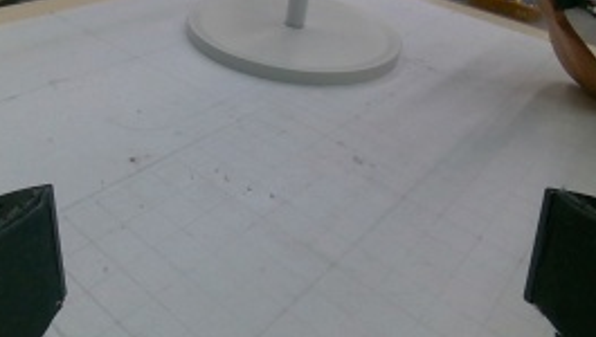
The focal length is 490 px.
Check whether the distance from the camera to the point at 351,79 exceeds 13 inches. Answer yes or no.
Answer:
yes
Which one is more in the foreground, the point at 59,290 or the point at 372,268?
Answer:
the point at 59,290
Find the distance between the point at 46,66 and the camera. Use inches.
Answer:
14.6 inches
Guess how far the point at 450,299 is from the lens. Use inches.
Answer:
9.7 inches
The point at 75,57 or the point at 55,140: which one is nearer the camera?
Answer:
the point at 55,140
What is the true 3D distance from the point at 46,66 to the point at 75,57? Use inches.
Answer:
1.1 inches
